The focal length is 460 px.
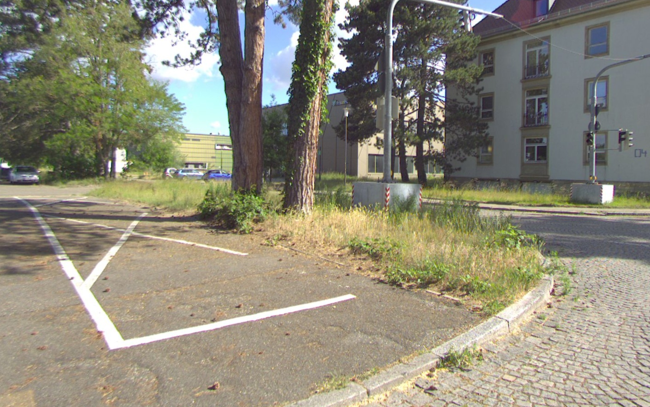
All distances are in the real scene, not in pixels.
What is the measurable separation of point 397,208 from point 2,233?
7503 millimetres

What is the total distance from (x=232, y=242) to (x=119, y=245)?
184cm

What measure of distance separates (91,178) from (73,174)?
1.74 meters

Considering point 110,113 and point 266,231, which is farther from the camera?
point 110,113

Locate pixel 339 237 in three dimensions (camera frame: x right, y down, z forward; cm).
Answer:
(26, 56, 810)

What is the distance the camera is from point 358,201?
12.9 meters

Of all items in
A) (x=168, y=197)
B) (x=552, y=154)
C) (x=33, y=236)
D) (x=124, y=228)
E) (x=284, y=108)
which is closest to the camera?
(x=33, y=236)

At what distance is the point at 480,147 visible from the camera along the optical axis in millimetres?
37266

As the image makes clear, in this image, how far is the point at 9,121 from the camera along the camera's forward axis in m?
40.5

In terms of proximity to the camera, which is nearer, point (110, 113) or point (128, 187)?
point (128, 187)

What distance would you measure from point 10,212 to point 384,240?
938 centimetres

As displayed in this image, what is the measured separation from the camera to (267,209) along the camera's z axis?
10.8 m

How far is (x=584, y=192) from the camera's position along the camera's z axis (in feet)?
70.8

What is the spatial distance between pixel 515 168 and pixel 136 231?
104ft

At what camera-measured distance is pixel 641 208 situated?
19826mm

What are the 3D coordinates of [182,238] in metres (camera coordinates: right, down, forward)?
(-2.63, 0.61, 8.46)

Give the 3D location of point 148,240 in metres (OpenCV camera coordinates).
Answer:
(-3.14, 0.62, 8.20)

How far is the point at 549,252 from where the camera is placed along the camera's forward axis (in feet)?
28.3

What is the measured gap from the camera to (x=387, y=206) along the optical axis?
11002mm

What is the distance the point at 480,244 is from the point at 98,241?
21.4 feet

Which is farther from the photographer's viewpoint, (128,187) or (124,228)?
(128,187)

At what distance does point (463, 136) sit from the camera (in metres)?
33.1

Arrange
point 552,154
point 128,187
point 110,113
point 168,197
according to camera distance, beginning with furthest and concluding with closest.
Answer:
point 110,113 > point 552,154 > point 128,187 > point 168,197
